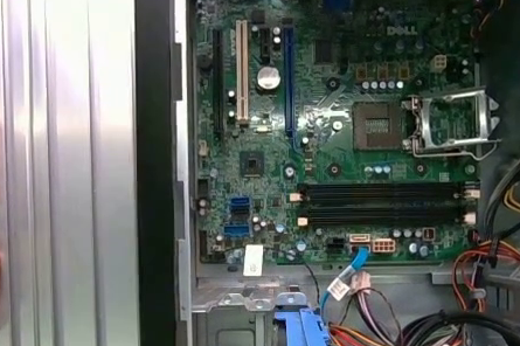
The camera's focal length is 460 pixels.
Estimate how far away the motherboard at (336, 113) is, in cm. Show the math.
Real size ≈ 22.5 cm
Endpoints: (336, 2), (336, 260)
Size in pixels = 260 − 2 = 258 px
Depth = focal length × real size ÷ size in pixels = 460 × 22.5 ÷ 258 = 40.1 cm
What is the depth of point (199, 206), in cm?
40.1
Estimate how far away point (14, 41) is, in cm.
42.1
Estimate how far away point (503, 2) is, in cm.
36.4
